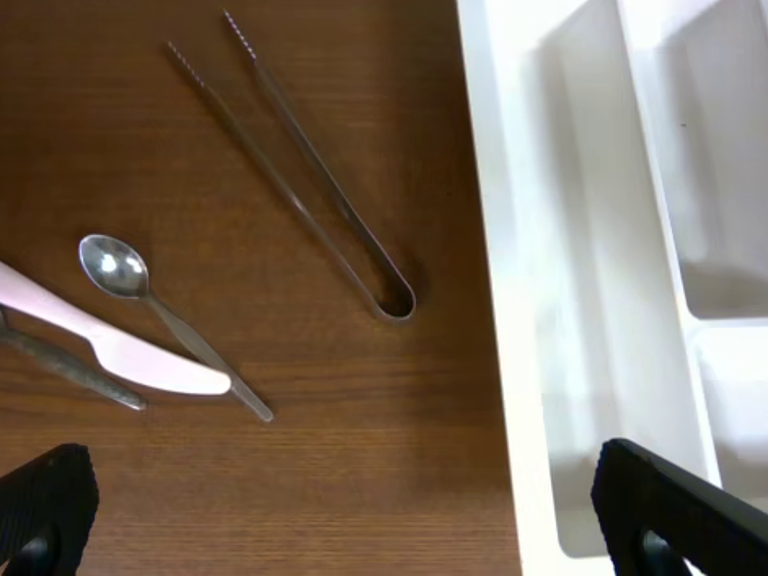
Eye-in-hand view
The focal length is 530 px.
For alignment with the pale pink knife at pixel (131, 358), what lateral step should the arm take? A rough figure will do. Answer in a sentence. I'd say 12 centimeters left.
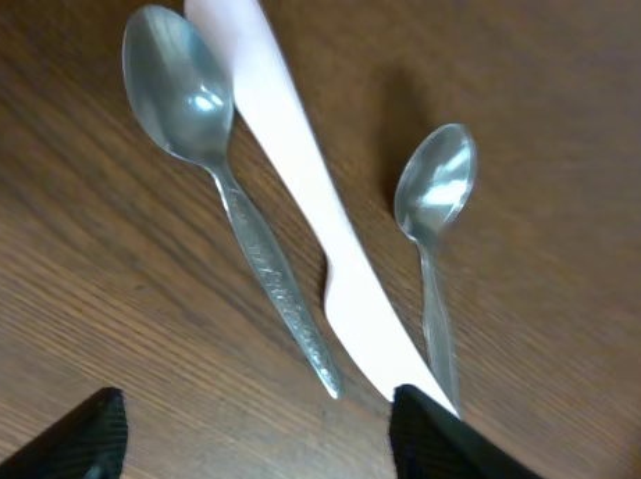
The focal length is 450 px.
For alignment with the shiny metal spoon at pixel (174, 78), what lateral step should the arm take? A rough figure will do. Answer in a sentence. I'd say 2 centimeters left.
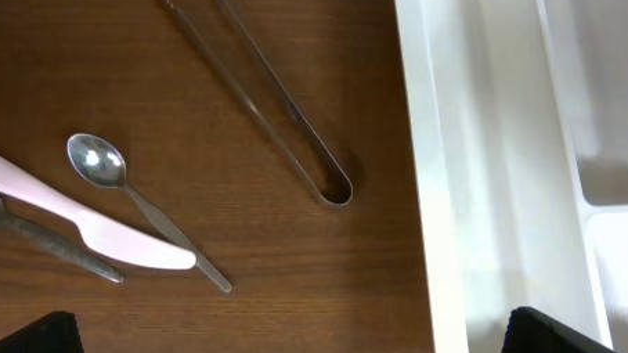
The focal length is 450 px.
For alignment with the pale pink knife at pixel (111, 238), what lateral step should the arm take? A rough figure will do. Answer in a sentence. I'd say 12 centimeters left.
